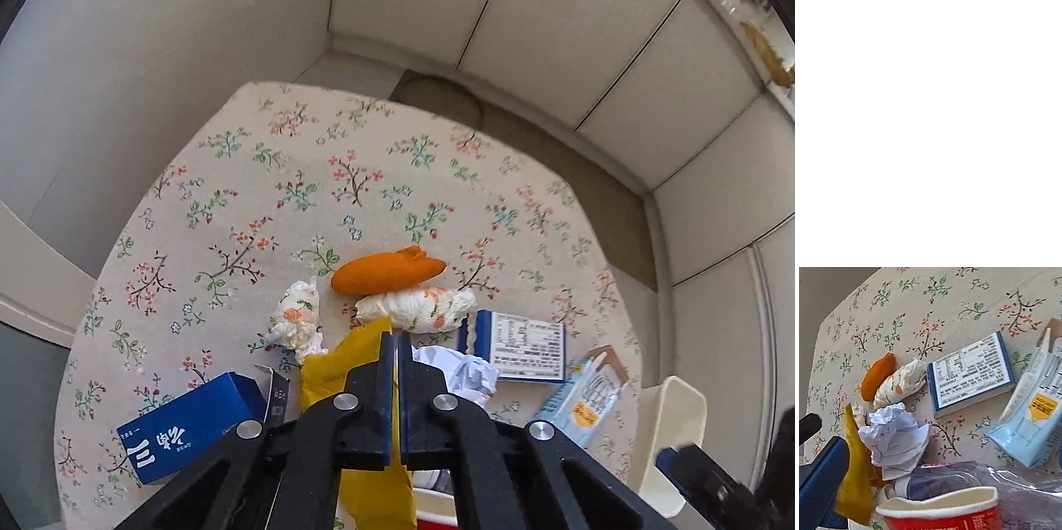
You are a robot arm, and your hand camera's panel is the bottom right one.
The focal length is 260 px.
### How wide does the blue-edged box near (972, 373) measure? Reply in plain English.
58 mm or so.

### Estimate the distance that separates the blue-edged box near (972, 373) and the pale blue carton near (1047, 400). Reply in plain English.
Best guess: 84 mm.

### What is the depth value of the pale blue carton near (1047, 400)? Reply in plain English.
Around 195 mm.

